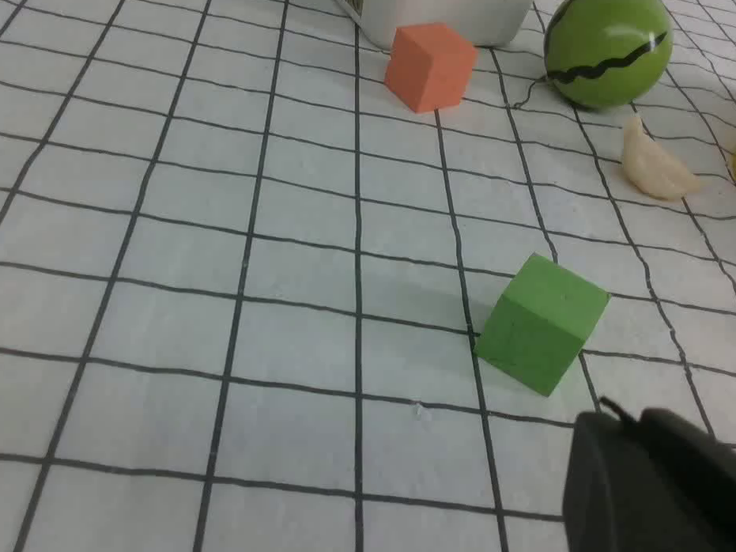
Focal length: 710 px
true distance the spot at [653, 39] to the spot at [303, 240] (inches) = 10
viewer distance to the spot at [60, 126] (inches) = 13
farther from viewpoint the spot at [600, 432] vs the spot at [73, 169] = spot at [73, 169]
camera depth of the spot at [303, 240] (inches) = 13
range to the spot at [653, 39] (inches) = 17
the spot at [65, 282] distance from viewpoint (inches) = 11
